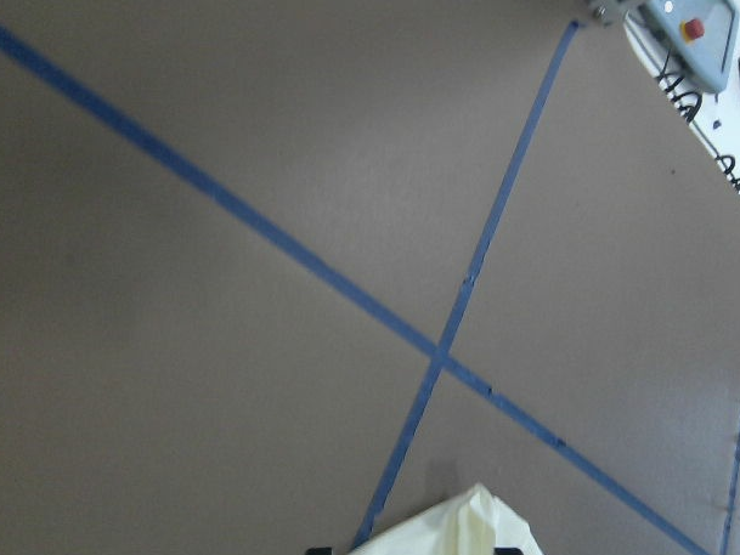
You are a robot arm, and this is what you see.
Prompt: In this picture, how far from the camera is the point at 620,431?
Response: 444 millimetres.

Prompt: In this picture, how far from the camera is the point at 639,526?
Response: 442 millimetres.

Prompt: In this picture, how far from the camera is the point at 510,364?
Response: 383 millimetres.

Prompt: In this picture, how far from the camera is the point at 678,451?
Response: 489 millimetres.

Prompt: In this picture, how far from the camera is the point at 86,258?
Response: 242 millimetres.

Prompt: In this picture, how far from the camera is the point at 96,430?
Response: 235 millimetres.

Prompt: The point at 311,43: less than 150 millimetres from camera? Write 1 for yes and 0 for no.
Response: 0

